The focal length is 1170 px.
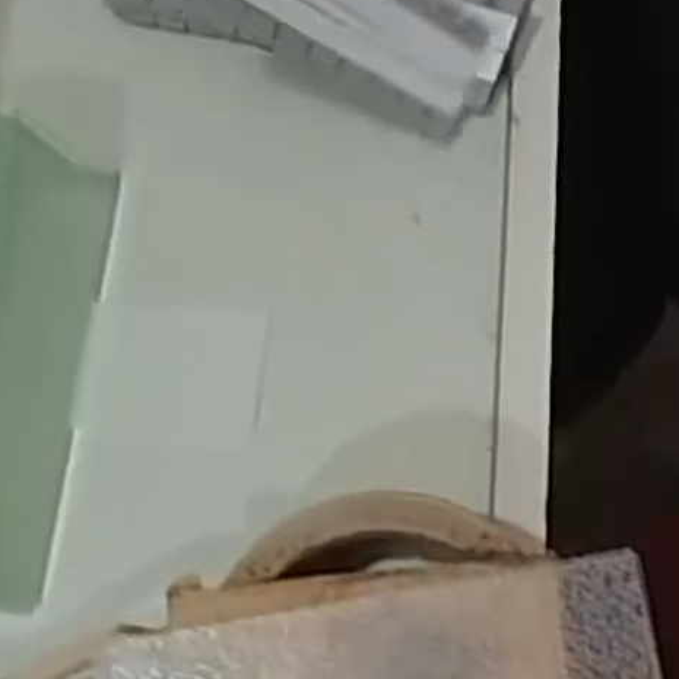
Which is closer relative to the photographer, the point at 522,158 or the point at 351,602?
the point at 351,602

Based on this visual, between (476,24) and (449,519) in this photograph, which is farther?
(476,24)

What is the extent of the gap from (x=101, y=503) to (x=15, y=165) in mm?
111

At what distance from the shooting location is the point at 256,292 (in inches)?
14.65

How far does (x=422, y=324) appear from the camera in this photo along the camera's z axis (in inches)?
14.35

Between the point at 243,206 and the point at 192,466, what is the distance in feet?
0.288

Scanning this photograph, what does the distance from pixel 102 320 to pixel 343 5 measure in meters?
0.119

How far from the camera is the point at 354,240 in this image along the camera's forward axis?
378 mm

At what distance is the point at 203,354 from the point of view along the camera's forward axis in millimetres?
365

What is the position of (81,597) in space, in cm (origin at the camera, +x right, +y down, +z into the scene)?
(-7.6, 7.6, 34.7)

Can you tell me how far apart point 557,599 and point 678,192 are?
0.344 m

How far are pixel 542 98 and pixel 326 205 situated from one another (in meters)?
0.079

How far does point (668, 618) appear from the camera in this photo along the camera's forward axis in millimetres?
590

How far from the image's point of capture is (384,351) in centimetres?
36.2

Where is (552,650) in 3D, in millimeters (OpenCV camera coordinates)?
(53, 77, 280)

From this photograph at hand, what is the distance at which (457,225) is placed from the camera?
37.8 cm

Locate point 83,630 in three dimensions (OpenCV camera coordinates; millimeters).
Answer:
(-74, 85, 343)

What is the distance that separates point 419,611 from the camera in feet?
0.945

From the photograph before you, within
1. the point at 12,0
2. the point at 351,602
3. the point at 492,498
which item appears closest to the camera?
the point at 351,602

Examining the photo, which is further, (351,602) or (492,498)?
(492,498)

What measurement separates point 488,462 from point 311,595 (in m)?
0.079

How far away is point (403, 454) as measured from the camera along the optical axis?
352 millimetres

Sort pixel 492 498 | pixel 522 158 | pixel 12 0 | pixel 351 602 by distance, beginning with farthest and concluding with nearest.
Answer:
pixel 12 0, pixel 522 158, pixel 492 498, pixel 351 602
